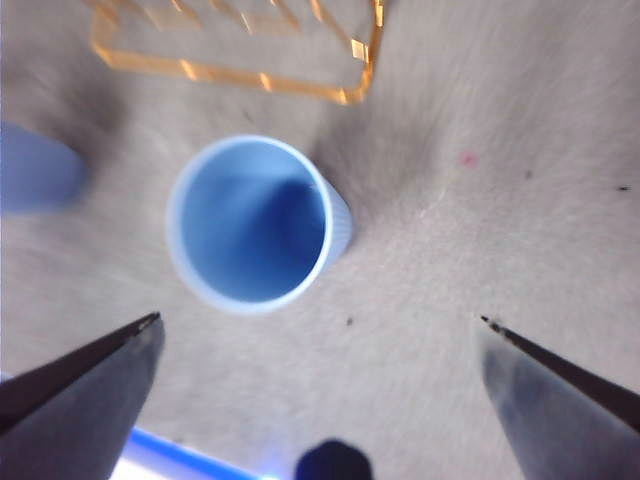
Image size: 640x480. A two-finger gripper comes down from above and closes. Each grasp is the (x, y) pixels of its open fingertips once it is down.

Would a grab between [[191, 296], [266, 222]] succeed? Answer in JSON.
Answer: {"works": true}

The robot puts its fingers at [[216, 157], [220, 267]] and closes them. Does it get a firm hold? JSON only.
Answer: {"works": false, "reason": "finger_hits_object"}

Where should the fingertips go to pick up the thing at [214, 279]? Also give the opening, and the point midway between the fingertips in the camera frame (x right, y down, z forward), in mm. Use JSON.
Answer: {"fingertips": [[317, 229], [362, 239]], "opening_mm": 25, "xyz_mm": [6, -2, 236]}

